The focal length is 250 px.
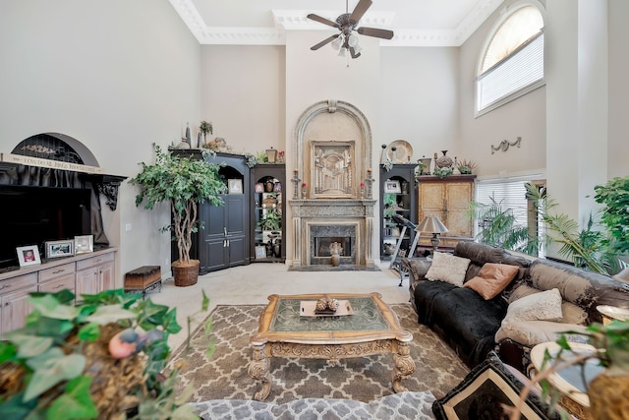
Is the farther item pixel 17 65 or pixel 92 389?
pixel 17 65

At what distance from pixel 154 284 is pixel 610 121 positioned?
21.0ft

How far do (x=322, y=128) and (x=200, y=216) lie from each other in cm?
331

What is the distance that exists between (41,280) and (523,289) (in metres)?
4.56

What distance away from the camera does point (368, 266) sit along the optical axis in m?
5.58

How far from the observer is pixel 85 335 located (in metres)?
0.43

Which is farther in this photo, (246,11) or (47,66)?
(246,11)

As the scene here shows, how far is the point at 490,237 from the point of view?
394 centimetres

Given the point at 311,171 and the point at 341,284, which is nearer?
the point at 341,284

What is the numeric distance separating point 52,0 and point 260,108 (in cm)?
391

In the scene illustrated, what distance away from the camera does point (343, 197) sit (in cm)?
575

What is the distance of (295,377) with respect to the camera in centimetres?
212

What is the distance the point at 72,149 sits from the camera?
3.02 m

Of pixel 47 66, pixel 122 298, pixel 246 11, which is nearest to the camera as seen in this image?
pixel 122 298

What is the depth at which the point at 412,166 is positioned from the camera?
592 centimetres

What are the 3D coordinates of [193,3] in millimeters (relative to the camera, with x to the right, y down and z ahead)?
(-2482, -4221, 5125)

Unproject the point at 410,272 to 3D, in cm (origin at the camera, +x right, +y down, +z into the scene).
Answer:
(131, 86, 343)

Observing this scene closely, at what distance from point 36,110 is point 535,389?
4.34 m

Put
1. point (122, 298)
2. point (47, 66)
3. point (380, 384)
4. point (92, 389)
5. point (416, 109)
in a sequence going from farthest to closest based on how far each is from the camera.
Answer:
point (416, 109) > point (47, 66) > point (380, 384) > point (122, 298) > point (92, 389)

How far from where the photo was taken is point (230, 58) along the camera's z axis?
619 centimetres

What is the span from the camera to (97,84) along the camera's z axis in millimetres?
3189

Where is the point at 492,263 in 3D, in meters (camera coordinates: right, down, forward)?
(2.00, 0.60, 2.81)

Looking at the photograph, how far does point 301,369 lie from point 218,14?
680 cm
